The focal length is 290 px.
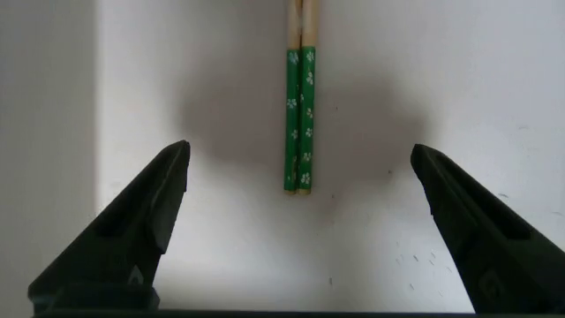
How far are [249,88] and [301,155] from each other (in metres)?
0.04

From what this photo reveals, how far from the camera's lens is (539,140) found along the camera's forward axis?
13.8cm

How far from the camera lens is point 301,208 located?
16.0 cm

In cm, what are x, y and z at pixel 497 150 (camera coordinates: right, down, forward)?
(10.6, -0.4, 14.1)

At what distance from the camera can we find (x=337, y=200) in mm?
157

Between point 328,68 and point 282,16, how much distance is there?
0.111 feet

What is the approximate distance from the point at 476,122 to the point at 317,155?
79 mm

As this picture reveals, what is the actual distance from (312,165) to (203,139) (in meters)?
0.06

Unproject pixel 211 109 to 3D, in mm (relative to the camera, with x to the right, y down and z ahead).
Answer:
(-38, -27, 156)

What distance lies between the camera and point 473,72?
5.36 inches

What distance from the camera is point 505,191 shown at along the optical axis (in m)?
0.14

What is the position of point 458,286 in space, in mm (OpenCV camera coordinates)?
(96, 69, 156)

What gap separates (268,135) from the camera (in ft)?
0.51

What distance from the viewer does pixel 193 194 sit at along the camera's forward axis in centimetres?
16.6

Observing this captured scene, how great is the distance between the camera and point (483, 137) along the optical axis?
0.14 metres

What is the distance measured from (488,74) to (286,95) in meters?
0.10

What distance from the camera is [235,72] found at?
150 millimetres

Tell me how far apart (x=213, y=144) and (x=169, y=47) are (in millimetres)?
56
